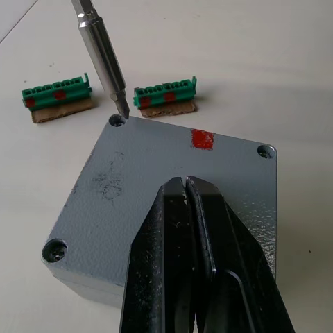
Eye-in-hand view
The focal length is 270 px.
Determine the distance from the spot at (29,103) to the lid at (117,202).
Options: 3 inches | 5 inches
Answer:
5 inches
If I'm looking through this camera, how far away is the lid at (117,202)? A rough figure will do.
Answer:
4 inches
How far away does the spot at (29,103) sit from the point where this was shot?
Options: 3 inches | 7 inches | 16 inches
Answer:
7 inches
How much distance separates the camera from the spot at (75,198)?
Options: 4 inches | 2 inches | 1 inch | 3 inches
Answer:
4 inches
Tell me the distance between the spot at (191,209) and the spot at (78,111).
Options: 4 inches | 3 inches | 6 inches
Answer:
6 inches
